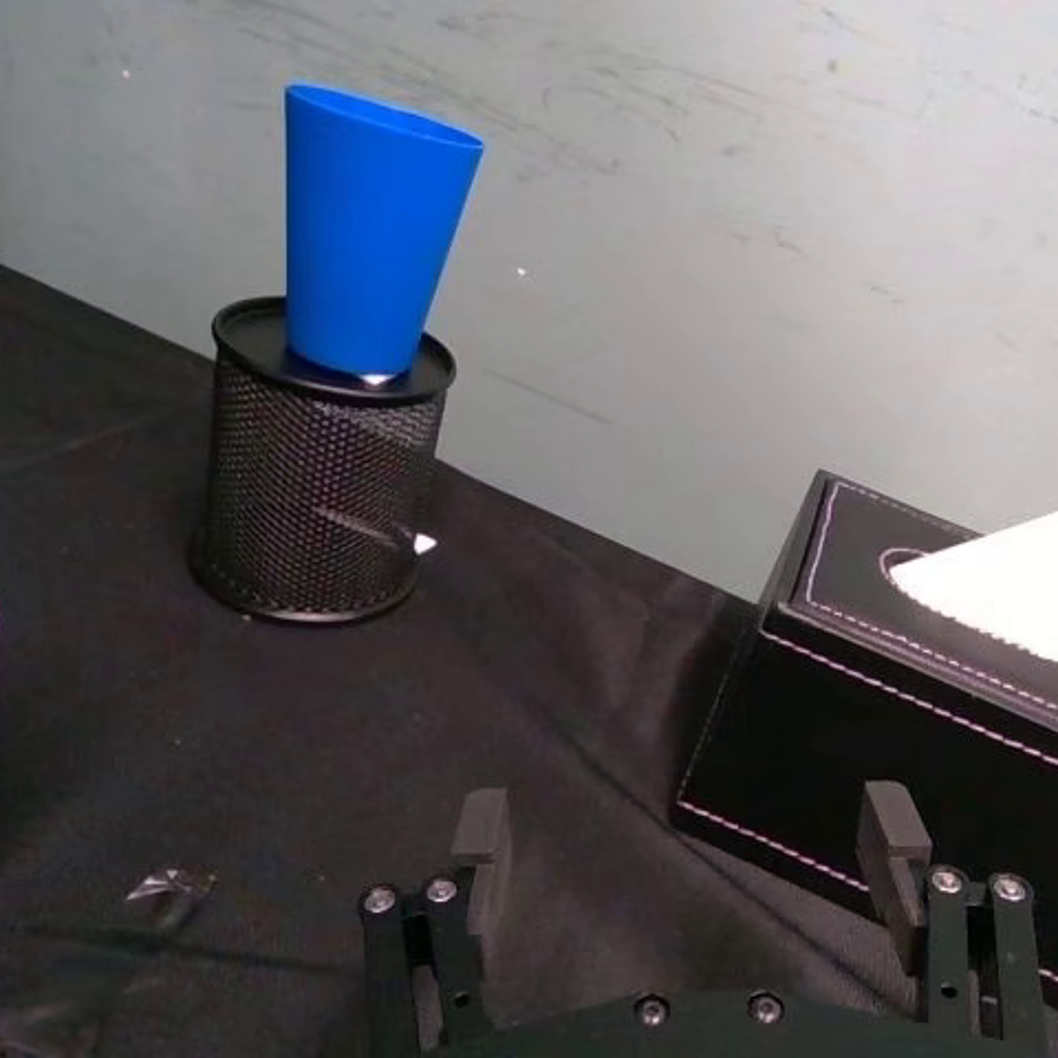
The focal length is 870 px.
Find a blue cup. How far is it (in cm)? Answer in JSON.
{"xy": [382, 175], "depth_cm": 25.8}
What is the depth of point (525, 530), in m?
0.430
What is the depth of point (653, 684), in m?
0.355
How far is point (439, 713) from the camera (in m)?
0.306
